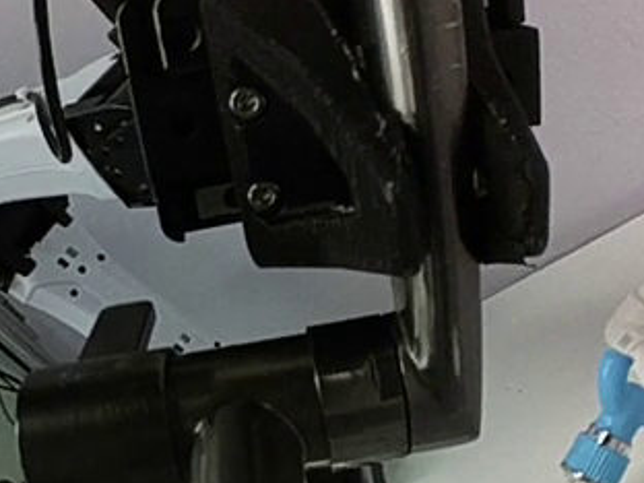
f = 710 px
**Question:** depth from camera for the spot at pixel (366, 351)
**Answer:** 126mm.

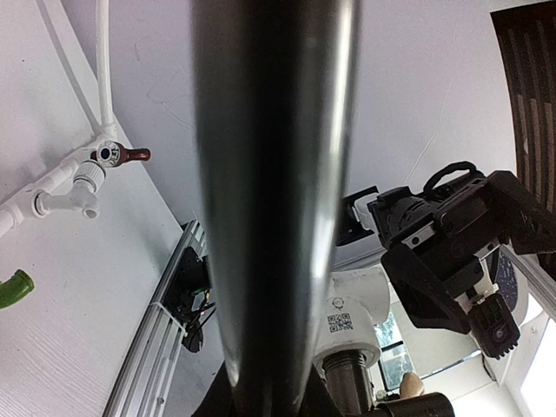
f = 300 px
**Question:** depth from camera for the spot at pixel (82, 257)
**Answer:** 390mm.

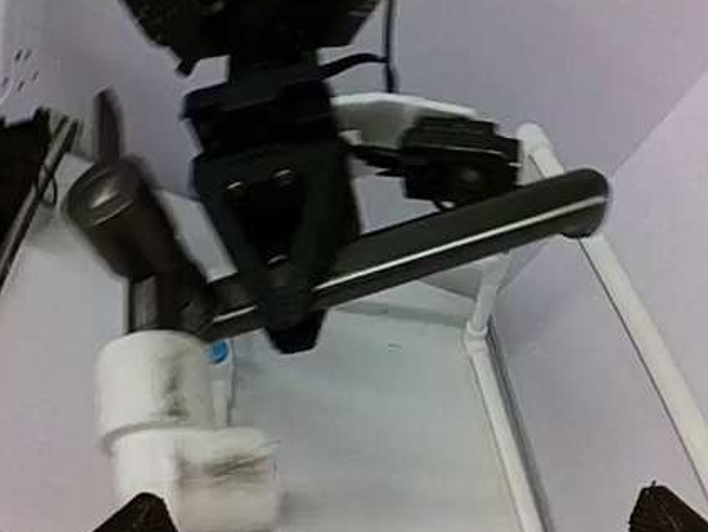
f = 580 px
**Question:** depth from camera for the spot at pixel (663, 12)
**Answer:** 658mm.

